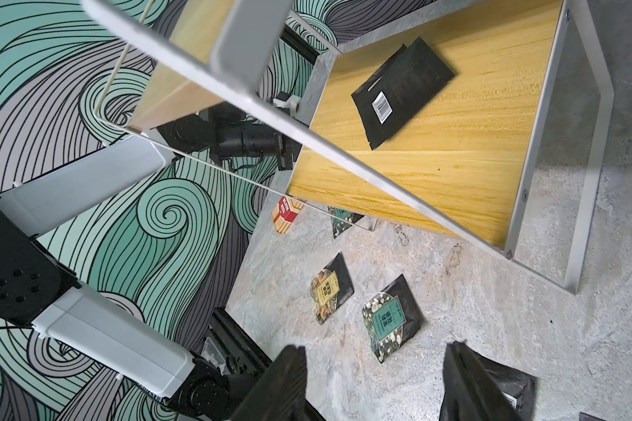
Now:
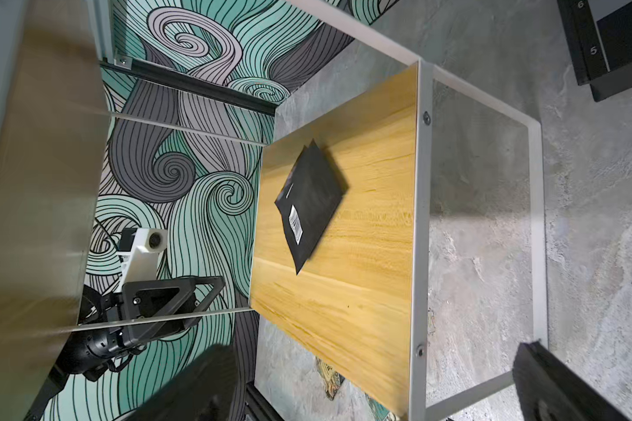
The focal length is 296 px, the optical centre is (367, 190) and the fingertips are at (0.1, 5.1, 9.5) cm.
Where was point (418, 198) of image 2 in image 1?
[549, 72]
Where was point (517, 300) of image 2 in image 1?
[555, 240]
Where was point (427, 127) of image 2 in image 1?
[566, 22]
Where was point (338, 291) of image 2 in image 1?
[425, 159]
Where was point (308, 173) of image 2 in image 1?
[409, 62]
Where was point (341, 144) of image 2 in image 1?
[453, 41]
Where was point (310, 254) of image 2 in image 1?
[392, 134]
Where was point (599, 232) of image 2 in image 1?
out of view
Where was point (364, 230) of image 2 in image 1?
[473, 104]
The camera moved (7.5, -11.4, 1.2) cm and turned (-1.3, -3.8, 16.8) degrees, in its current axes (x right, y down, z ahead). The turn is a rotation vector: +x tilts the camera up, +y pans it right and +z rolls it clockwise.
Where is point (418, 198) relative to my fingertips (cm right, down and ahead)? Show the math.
Same point in image 1: (549, 72)
Lens distortion: small
Without the rotation = (549, 72) rotated by (1.3, 3.8, -16.8) degrees = (533, 6)
Shift in y = 6 − 198 = -192 px
Pixels from centre = 6 − 190 = -184 px
Depth = (focal length × move down − pixels from centre × move ahead) ÷ shift = (296 × (-11.4) − (-184) × 1.2) ÷ (-192) = (-3374.4 − (-220.8)) ÷ (-192) = -3153.6 ÷ (-192) = 16.4 cm
Right of the camera = (x − centre x) × depth ÷ focal length = (418 − 367) × 16.4 ÷ 296 = 2.8 cm
Down from the camera = (y − centre y) × depth ÷ focal length = (198 − 190) × 16.4 ÷ 296 = 0.4 cm
From the fingertips = (right, down, depth) − fingertips = (2.8, 0.4, 16.4) − (0.1, 5.1, 9.5) = (2.7, -4.7, 6.9) cm
Between the fingers? no
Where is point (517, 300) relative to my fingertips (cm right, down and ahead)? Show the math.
Same point in image 1: (555, 240)
Lens distortion: small
Without the rotation = (555, 240) rotated by (1.3, 3.8, -16.8) degrees = (589, 174)
Shift in y = 174 − 300 = -126 px
Pixels from centre = 174 − 190 = -16 px
Depth = (focal length × move down − pixels from centre × move ahead) ÷ shift = (296 × (-11.4) − (-16) × 1.2) ÷ (-126) = (-3374.4 − (-19.2)) ÷ (-126) = -3355.2 ÷ (-126) = 26.6 cm
Right of the camera ≈ 13.4 cm
Down from the camera ≈ 9.2 cm
From the fingertips = (right, down, depth) − fingertips = (13.4, 9.2, 26.6) − (0.1, 5.1, 9.5) = (13.3, 4.1, 17.1) cm
Between the fingers? no
